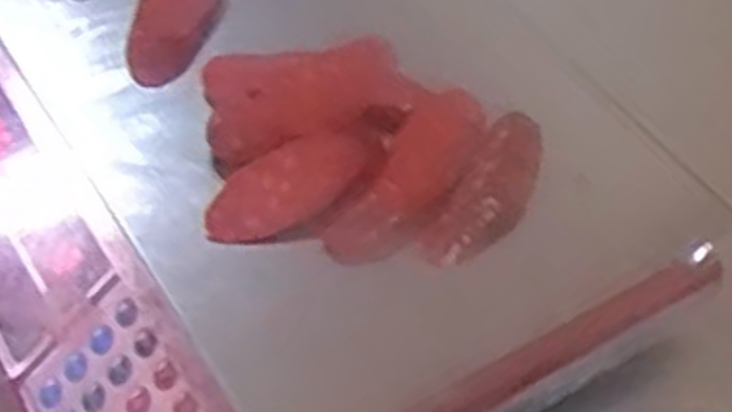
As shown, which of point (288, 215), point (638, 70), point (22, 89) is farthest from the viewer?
point (638, 70)

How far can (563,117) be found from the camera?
1094mm

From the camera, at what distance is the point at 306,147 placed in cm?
51.7

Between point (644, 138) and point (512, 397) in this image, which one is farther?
point (644, 138)

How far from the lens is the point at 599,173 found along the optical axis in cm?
111.9

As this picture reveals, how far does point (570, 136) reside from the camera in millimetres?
1098

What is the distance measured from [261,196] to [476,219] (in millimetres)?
98

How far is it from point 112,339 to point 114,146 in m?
0.096

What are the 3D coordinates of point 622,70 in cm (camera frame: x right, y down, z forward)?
(25.1, -13.2, 110.6)

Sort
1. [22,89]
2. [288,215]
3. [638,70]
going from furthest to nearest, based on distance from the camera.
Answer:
[638,70]
[22,89]
[288,215]

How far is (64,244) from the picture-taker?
0.546 m

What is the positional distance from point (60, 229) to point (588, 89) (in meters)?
0.691

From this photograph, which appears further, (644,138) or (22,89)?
(644,138)

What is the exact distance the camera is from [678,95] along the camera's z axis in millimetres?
1115

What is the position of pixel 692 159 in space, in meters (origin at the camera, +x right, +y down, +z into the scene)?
(0.327, -0.046, 1.127)

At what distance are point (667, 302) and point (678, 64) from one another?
0.604 m

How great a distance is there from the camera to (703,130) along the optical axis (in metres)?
1.111

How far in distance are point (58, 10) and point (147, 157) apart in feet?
0.369

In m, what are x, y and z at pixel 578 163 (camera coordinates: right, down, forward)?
(0.209, -0.042, 1.110)

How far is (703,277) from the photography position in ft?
1.825

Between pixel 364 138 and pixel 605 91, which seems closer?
pixel 364 138

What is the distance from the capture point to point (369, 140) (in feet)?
1.724
